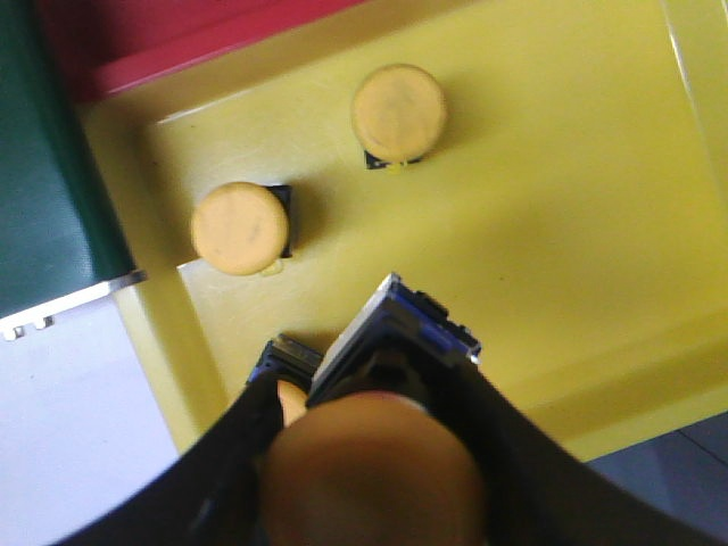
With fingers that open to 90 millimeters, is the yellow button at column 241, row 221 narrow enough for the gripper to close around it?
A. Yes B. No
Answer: A. Yes
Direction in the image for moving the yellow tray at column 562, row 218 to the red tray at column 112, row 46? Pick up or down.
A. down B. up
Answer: B. up
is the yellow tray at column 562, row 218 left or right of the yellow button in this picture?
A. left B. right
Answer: B. right
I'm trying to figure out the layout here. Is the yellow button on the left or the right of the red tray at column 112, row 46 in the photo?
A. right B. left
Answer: A. right
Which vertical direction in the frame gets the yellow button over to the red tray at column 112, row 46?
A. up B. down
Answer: A. up
